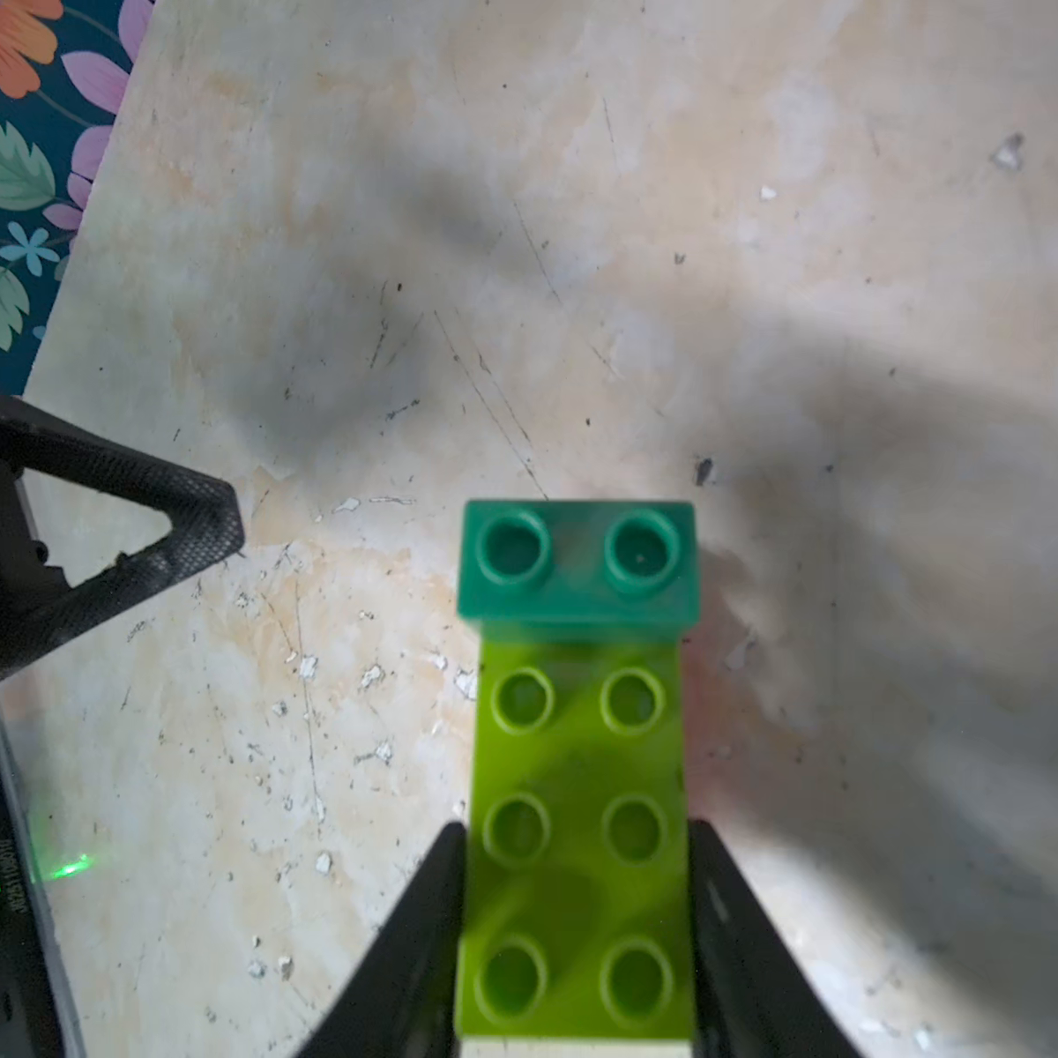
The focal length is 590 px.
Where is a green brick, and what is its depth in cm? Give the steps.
Pixel: (577, 920)
Endpoints: (469, 839), (686, 841)
Span in pixels = √((686 − 469)² + (841 − 839)²) = 217 px
Actual span ≈ 2.9 cm
Depth = focal length × actual span ÷ span in pixels = 590 × 2.9 ÷ 217 = 7.9 cm
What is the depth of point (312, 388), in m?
0.228
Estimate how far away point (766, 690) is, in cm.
12.4
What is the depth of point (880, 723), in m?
0.113
